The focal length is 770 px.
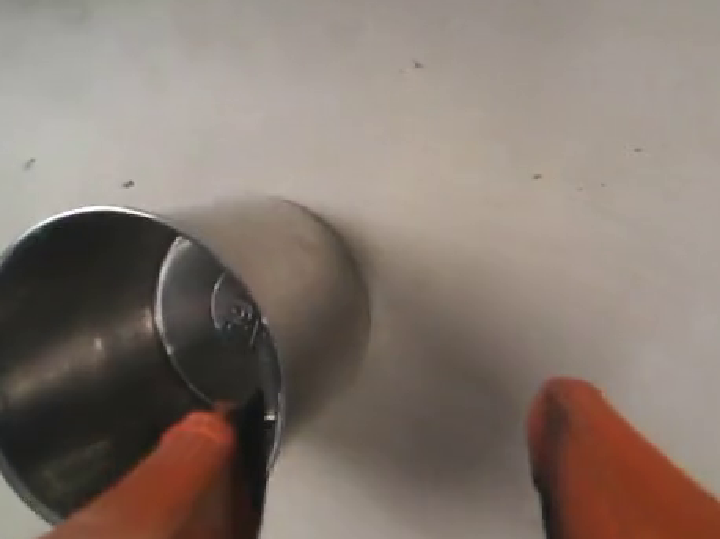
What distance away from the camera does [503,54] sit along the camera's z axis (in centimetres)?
23.8

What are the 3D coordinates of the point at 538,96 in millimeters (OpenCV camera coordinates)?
(56, -54, 237)

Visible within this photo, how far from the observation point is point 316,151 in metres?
0.262

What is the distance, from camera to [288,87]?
10.31 inches

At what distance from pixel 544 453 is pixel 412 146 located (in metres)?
0.150

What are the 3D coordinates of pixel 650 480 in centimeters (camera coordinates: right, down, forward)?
(3.3, 2.4, 8.7)

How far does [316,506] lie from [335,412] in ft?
0.118

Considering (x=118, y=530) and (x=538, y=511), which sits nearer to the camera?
(x=118, y=530)

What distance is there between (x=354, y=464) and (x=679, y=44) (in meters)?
0.173

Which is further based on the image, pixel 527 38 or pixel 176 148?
pixel 176 148

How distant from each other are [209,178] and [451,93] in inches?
3.62

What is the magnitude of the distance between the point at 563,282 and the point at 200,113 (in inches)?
5.42

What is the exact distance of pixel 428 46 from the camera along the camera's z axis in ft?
0.803

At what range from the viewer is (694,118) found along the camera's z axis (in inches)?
8.80

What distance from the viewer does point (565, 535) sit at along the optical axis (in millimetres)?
107

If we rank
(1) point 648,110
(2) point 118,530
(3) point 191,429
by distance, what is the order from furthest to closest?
1. (1) point 648,110
2. (3) point 191,429
3. (2) point 118,530

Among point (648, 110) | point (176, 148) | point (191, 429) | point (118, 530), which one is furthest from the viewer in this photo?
point (176, 148)

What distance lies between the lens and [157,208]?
0.286 meters

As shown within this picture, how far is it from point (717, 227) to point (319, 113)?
0.430 feet

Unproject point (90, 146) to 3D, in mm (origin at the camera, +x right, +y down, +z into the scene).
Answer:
(-99, -45, 292)

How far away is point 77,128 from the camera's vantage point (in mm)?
292

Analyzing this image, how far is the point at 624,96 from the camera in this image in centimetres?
22.9

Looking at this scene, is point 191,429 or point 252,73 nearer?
point 191,429
